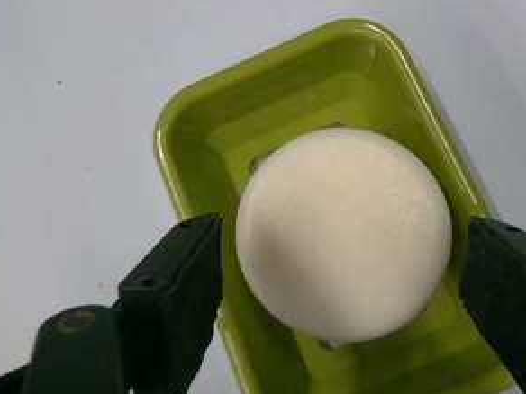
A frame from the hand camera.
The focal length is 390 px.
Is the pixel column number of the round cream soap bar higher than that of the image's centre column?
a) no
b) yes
b) yes

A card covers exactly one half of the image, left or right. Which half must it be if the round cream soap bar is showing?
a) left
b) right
a) left

